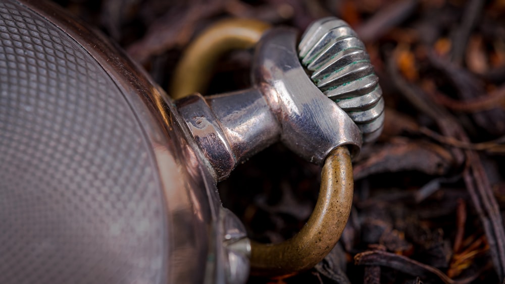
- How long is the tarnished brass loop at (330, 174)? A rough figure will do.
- 2 centimetres
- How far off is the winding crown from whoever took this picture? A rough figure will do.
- 5 centimetres
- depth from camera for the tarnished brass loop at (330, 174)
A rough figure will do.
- 5 centimetres
